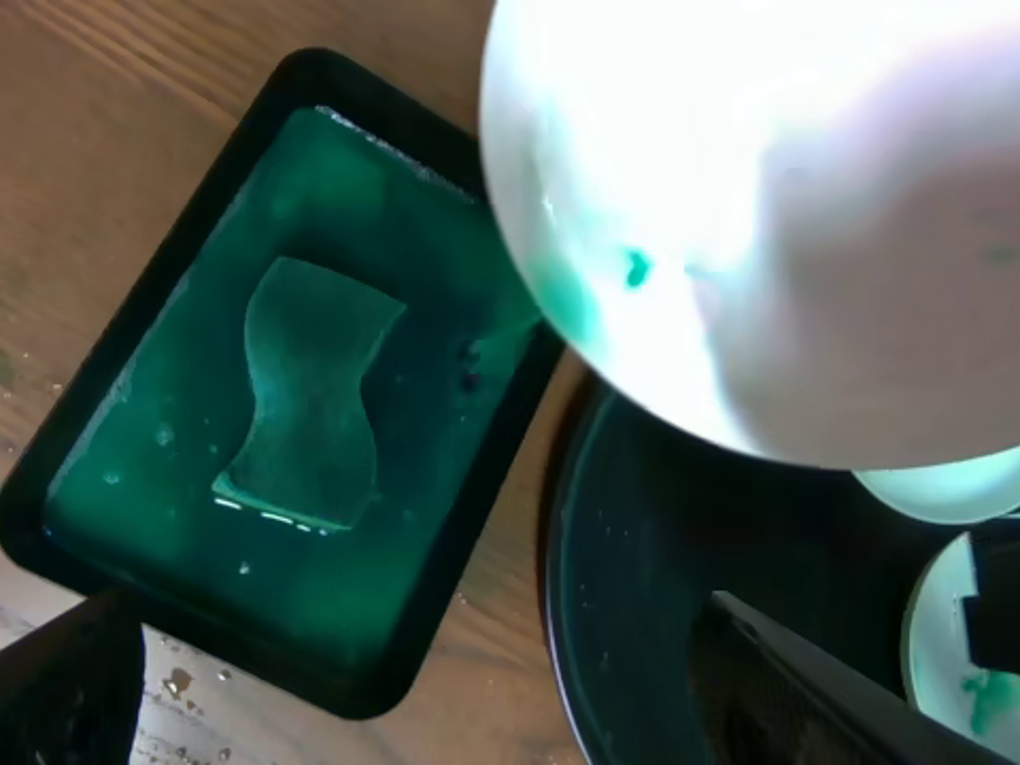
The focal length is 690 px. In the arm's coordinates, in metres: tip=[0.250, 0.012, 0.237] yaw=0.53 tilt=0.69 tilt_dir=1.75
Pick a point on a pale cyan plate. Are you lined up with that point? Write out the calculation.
Pale cyan plate: pixel (957, 491)
Where the gripper would land if it went straight down: (271, 543)
Error right in the image ≈ 0.391 m
Error up in the image ≈ 0.030 m
Image right, in the arm's axes = (cos(yaw), sin(yaw)) = (cos(0.53), sin(0.53)) = (0.863, 0.506)
Image up, in the arm's axes = (-sin(yaw), cos(yaw)) = (-0.506, 0.863)
Move = error right * image right + error up * image up = 0.391 * (0.863, 0.506) + 0.030 * (-0.506, 0.863) = (0.322, 0.224) m
Goal = tip + move = (0.250, 0.012) + (0.322, 0.224) = (0.572, 0.236) m
Distance to move = sqrt(0.322^2 + 0.224^2) = 0.392 m
Lined up (within 0.02 m)? 0.392 >= 0.02, so no
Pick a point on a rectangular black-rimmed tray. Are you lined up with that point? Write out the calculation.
Rectangular black-rimmed tray: pixel (315, 81)
Where the gripper would land if it went straight down: (271, 543)
Error right in the image ≈ 0.008 m
Error up in the image ≈ 0.226 m
Image right, in the arm's axes = (cos(yaw), sin(yaw)) = (cos(0.53), sin(0.53)) = (0.863, 0.506)
Image up, in the arm's axes = (-sin(yaw), cos(yaw)) = (-0.506, 0.863)
Move = error right * image right + error up * image up = 0.008 * (0.863, 0.506) + 0.226 * (-0.506, 0.863) = (-0.107, 0.199) m
Goal = tip + move = (0.250, 0.012) + (-0.107, 0.199) = (0.143, 0.211) m
Distance to move = sqrt((-0.107)^2 + 0.199^2) = 0.226 m
Lined up (within 0.02 m)? 0.226 >= 0.02, so no
